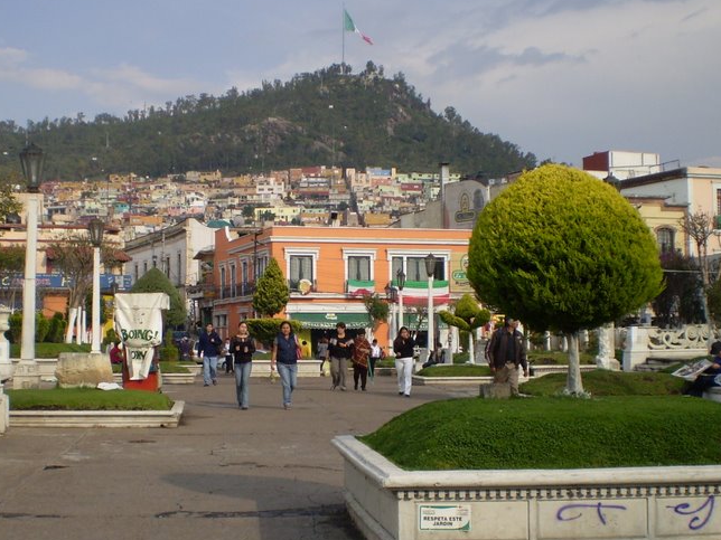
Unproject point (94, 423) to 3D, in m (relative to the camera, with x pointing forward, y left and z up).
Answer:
(15.58, 4.01, -2.32)

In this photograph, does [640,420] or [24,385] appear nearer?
[640,420]

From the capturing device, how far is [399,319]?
45.9m

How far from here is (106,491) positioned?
32.8 ft

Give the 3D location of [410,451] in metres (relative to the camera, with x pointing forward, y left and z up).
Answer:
(7.10, -0.34, -1.23)

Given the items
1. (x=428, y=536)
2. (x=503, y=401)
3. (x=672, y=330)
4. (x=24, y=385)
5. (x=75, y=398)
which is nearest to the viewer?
(x=428, y=536)

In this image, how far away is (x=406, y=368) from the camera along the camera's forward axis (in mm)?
24508

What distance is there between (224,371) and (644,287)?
33.6m

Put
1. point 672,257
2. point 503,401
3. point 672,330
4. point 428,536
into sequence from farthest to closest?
point 672,257, point 672,330, point 503,401, point 428,536

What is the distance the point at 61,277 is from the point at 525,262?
63759 millimetres

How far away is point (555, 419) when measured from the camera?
7.23 meters

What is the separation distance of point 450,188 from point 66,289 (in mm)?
24974

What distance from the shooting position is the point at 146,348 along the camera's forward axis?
21.0 m

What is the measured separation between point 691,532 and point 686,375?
1431 centimetres

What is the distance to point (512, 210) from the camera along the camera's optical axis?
879 centimetres

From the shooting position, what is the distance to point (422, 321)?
58.8 meters

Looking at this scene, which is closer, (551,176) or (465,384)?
(551,176)

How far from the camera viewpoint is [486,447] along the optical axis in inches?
272

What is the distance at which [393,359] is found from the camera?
44.1 meters

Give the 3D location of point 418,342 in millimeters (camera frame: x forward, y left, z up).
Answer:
(57968, -3181, -4028)

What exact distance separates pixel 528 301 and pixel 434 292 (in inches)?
1813

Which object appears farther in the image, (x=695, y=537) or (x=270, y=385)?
(x=270, y=385)

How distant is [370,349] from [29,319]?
10069 millimetres
